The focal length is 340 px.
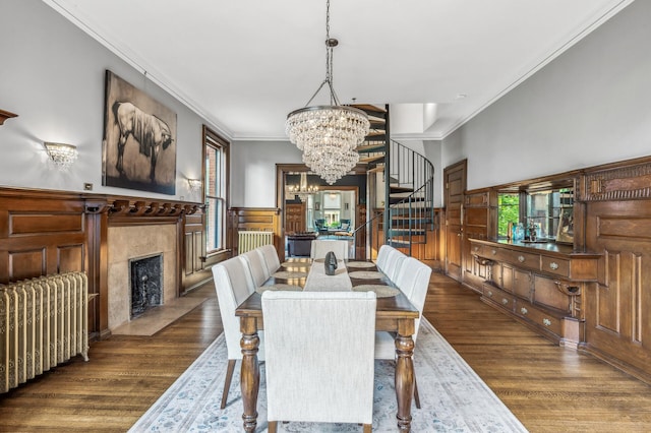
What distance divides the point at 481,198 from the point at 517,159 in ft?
3.08

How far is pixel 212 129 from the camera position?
20.0 feet

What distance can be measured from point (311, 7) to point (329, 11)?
152mm

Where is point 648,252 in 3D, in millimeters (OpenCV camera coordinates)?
(2335, 261, 2453)

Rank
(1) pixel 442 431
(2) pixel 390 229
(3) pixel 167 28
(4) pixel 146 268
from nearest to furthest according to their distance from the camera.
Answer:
(1) pixel 442 431, (3) pixel 167 28, (4) pixel 146 268, (2) pixel 390 229

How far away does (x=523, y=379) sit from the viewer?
2.49m

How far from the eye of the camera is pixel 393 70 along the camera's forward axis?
4020 mm

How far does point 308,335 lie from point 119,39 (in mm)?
3493

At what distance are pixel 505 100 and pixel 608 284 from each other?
272 centimetres

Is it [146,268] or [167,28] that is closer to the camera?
[167,28]

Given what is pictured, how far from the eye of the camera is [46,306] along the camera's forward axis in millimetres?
2377

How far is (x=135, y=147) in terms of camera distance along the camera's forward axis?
3773mm

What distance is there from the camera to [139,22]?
3.05 m

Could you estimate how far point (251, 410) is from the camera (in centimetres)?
179

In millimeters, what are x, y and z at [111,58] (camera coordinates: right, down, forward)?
(-2150, -1588, 3406)

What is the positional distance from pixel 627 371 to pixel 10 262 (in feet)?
14.9

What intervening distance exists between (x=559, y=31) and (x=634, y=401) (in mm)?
3086

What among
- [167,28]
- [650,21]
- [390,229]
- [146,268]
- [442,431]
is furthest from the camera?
[390,229]

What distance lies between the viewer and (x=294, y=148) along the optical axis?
23.6 ft

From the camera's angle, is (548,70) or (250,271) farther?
(548,70)

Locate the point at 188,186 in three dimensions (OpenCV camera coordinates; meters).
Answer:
(-2.07, -0.45, 5.13)

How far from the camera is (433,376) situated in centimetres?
253

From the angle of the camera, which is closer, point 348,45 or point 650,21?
point 650,21
